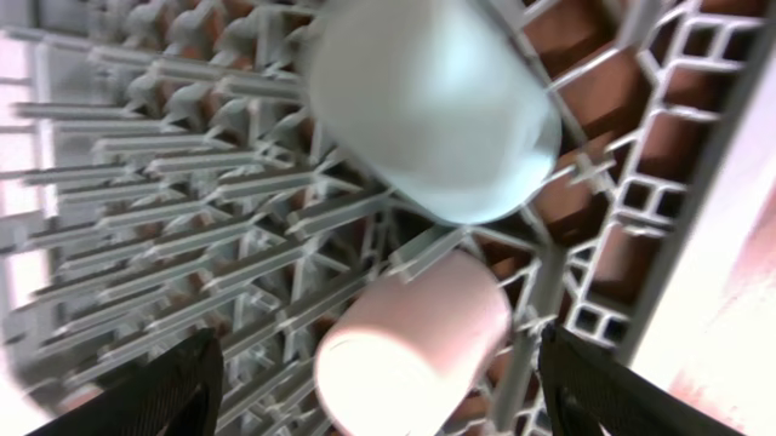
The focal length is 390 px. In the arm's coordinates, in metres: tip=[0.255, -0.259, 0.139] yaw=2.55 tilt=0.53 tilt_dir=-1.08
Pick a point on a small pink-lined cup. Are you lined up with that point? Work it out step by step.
Small pink-lined cup: at (408, 349)
Going straight down, the gripper lands at: (499, 240)
Offset right in the picture: about -0.015 m
Offset up in the picture: about -0.023 m
Picture right, in the arm's axes = (cos(yaw), sin(yaw)) = (cos(2.55), sin(2.55)) = (-0.830, 0.558)
Picture up, in the arm's axes = (-sin(yaw), cos(yaw)) = (-0.558, -0.830)
Move = offset right * picture right + offset up * picture up = -0.015 * (-0.830, 0.558) + (-0.023) * (-0.558, -0.830) = (0.025, 0.011) m
Target = tip + move = (0.255, -0.259) + (0.025, 0.011) = (0.280, -0.248) m
Distance to move = sqrt(0.025^2 + 0.011^2) = 0.027 m
Lined up (within 0.02 m)? 0.027 >= 0.02, so no
